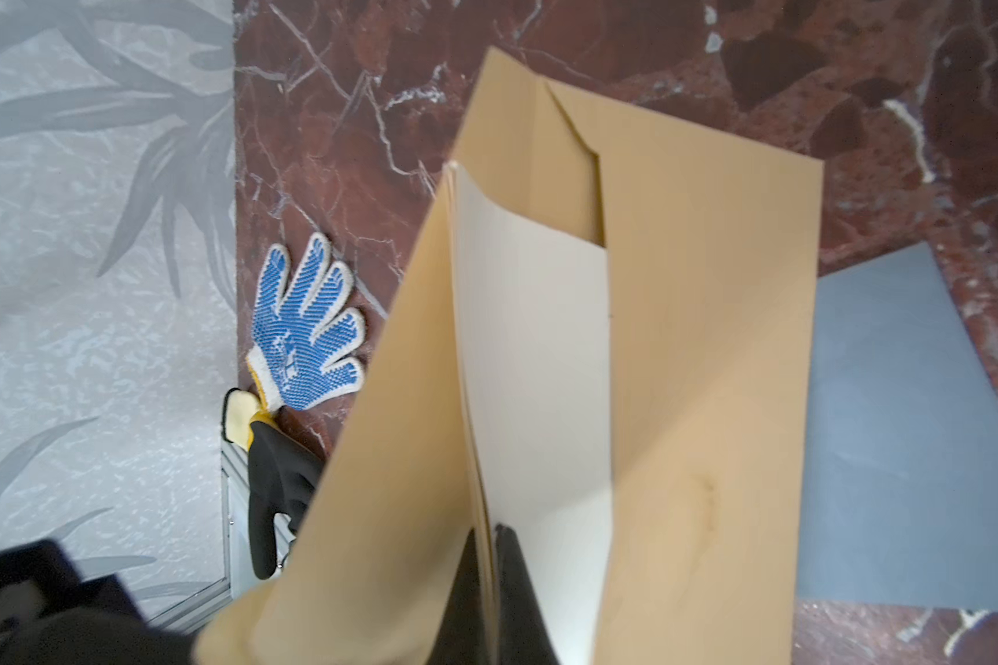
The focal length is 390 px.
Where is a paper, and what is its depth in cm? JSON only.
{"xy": [927, 521], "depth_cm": 13.0}
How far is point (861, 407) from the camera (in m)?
0.136
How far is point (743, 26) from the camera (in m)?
0.143
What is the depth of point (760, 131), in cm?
14.3
